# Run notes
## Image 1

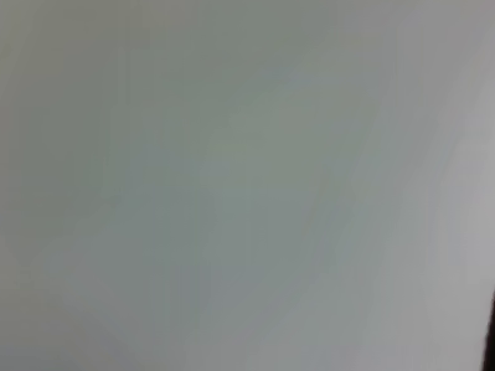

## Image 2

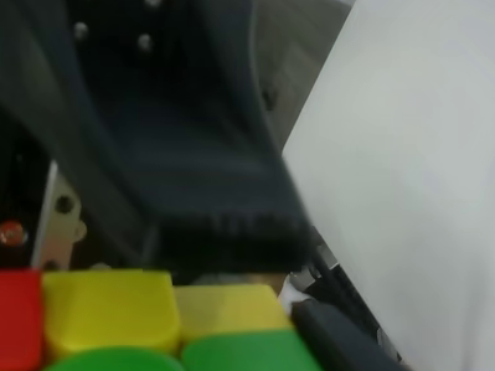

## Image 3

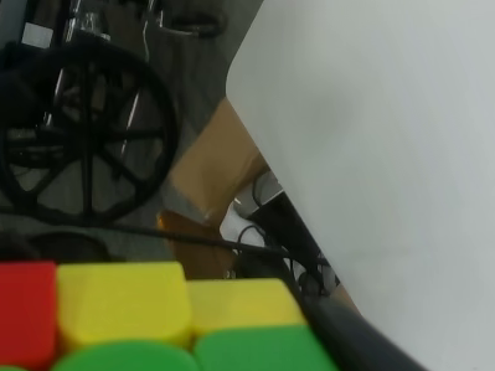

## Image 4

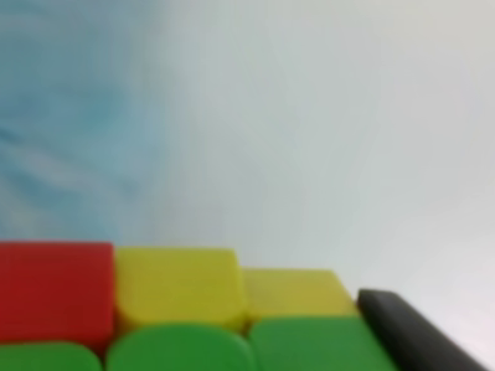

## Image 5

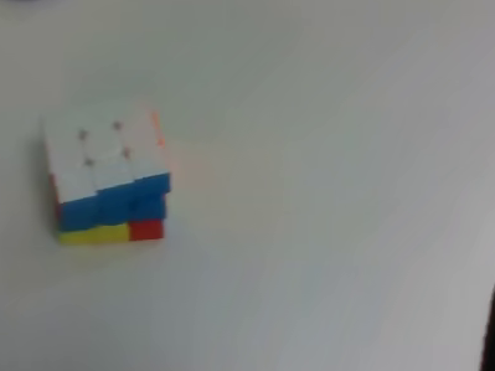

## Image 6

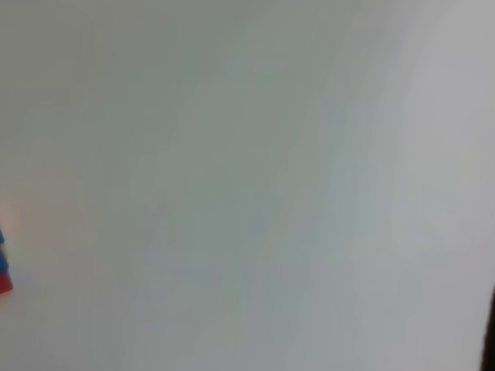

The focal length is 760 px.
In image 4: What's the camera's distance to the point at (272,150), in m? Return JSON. {"answer_m": 0.338}
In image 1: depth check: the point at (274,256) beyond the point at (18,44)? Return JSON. {"answer": false}
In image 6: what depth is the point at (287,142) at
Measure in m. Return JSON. {"answer_m": 0.498}
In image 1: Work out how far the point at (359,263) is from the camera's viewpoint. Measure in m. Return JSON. {"answer_m": 0.446}
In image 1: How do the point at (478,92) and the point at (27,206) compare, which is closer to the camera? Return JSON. {"answer": "point at (27,206)"}
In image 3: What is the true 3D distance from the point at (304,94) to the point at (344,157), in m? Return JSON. {"answer_m": 0.057}
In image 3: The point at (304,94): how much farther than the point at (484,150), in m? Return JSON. {"answer_m": 0.113}
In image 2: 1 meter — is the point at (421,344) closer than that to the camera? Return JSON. {"answer": true}
